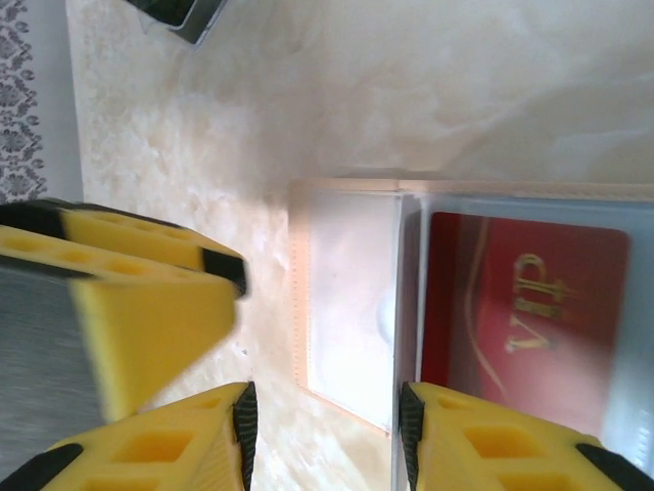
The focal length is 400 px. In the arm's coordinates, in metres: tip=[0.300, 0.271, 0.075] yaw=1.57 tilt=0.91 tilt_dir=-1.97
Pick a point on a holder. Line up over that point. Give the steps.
Holder: pixel (347, 298)
Spot straight below the gripper: (458, 344)
Offset right in the image ≈ -0.059 m
Offset up in the image ≈ 0.002 m
Image right, in the arm's axes = (cos(yaw), sin(yaw)) = (cos(1.57), sin(1.57)) = (0.001, 1.000)
Image up, in the arm's axes = (-sin(yaw), cos(yaw)) = (-1.000, 0.001)
Move = offset right · image right + offset up · image up = -0.059 · (0.001, 1.000) + 0.002 · (-1.000, 0.001) = (-0.002, -0.059) m
Goal = tip + move = (0.300, 0.271) + (-0.002, -0.059) = (0.298, 0.212) m
Distance to move = √((-0.002)² + (-0.059)²) = 0.059 m
Lined up before moving (within 0.02 m)? 0.059 ≥ 0.02, so no
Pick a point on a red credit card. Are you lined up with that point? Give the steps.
Red credit card: pixel (521, 317)
Spot straight below the gripper: (458, 344)
Offset right in the image ≈ 0.019 m
Offset up in the image ≈ 0.013 m
Image right, in the arm's axes = (cos(yaw), sin(yaw)) = (cos(1.57), sin(1.57)) = (0.001, 1.000)
Image up, in the arm's axes = (-sin(yaw), cos(yaw)) = (-1.000, 0.001)
Move = offset right · image right + offset up · image up = 0.019 · (0.001, 1.000) + 0.013 · (-1.000, 0.001) = (-0.013, 0.019) m
Goal = tip + move = (0.300, 0.271) + (-0.013, 0.019) = (0.287, 0.290) m
Distance to move = √((-0.013)² + 0.019²) = 0.023 m
Lined up (within 0.02 m)? 0.023 ≥ 0.02, so no
